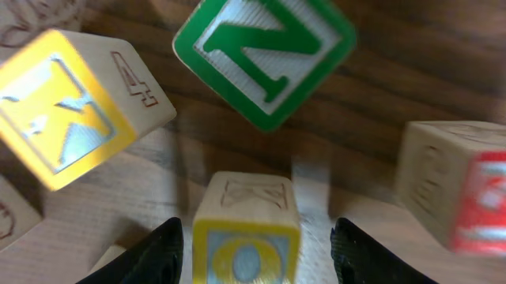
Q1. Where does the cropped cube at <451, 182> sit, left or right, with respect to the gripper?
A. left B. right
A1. B. right

